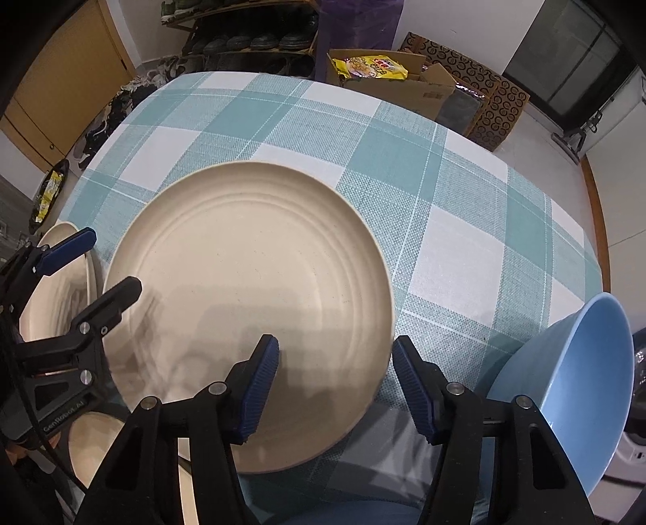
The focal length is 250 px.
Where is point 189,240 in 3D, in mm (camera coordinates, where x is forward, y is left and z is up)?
(153, 103, 28)

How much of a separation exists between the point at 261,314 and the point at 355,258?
0.067m

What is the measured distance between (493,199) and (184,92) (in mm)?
377

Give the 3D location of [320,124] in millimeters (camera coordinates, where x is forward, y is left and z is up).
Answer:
(193, 13, 141)

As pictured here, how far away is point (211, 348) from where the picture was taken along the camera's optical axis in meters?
0.142

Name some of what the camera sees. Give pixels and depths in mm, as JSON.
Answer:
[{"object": "plate", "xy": [250, 258], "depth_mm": 155}]

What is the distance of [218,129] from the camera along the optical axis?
188 mm

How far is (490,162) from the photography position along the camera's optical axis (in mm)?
199

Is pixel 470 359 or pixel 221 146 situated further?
pixel 221 146

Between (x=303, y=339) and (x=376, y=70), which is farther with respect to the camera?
(x=376, y=70)

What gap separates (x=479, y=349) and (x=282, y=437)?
149 mm

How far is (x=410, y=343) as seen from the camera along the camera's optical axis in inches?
4.19

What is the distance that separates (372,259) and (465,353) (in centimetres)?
9.9

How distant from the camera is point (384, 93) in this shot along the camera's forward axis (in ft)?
1.538

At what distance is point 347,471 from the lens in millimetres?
132

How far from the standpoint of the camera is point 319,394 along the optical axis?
0.134 metres

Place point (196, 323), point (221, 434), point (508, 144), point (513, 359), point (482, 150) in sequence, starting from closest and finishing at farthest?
point (221, 434), point (513, 359), point (196, 323), point (482, 150), point (508, 144)

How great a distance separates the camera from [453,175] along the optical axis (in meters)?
0.190
